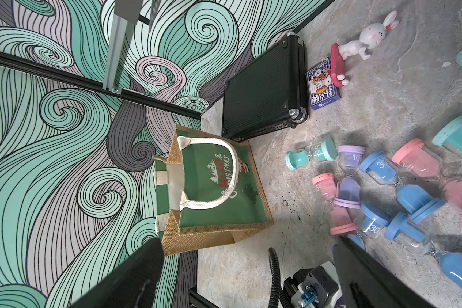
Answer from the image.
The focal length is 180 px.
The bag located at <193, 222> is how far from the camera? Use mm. 355 mm from the camera.
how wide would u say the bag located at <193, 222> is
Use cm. The bag located at <193, 222>: about 28.3 cm.
